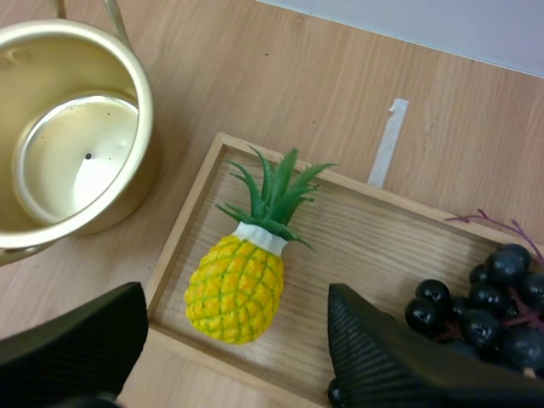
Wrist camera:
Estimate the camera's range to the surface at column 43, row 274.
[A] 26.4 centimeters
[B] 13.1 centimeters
A
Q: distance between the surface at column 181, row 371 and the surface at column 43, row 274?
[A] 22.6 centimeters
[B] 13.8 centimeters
B
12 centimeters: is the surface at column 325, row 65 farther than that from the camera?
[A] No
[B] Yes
B
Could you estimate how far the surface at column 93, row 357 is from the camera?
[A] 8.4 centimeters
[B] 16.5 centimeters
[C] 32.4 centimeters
A
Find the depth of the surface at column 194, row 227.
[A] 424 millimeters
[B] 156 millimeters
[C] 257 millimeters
C
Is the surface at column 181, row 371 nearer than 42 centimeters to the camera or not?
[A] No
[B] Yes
B
